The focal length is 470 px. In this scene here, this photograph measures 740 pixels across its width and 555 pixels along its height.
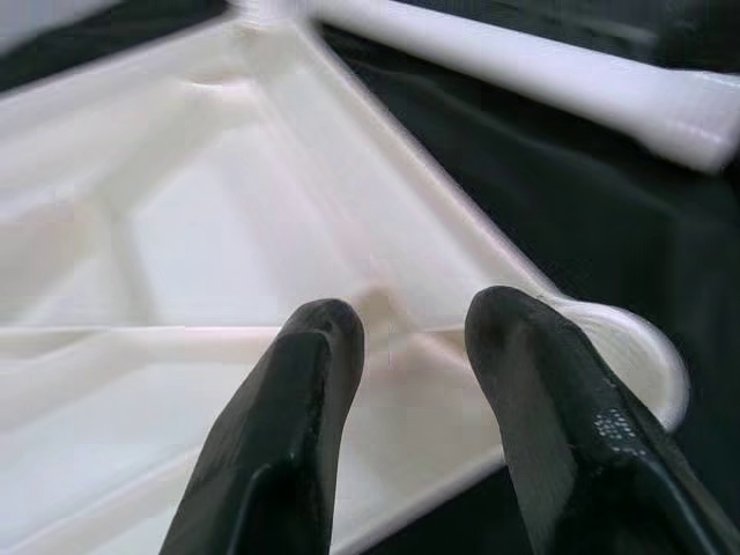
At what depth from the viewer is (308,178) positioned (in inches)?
10.41

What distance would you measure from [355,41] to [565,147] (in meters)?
0.194

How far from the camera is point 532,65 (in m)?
0.280

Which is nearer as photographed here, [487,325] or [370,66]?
[487,325]

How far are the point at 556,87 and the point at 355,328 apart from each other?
243mm

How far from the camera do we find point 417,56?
0.330 m

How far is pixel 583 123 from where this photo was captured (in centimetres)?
28.9

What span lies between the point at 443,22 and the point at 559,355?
11.96 inches

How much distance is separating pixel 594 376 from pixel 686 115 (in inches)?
9.48

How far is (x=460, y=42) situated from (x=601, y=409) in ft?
0.974

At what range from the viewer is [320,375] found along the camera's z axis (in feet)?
0.222

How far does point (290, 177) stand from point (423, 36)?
141 mm

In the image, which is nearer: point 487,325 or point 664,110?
point 487,325

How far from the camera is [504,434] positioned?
8.6 centimetres

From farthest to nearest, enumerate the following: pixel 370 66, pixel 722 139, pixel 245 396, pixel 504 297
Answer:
pixel 370 66 > pixel 722 139 > pixel 504 297 > pixel 245 396

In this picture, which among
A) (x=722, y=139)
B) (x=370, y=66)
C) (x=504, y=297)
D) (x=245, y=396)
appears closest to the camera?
(x=245, y=396)

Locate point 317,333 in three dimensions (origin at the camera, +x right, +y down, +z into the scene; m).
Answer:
(-0.009, 0.009, 0.076)

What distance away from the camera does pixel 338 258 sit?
0.227 m

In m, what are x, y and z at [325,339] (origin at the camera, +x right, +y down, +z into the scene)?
(-0.008, 0.010, 0.076)

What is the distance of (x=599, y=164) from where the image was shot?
0.267m

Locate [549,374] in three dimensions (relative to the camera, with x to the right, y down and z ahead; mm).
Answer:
(25, 14, 68)

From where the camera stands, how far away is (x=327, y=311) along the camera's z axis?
89 mm

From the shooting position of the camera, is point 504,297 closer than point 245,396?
No
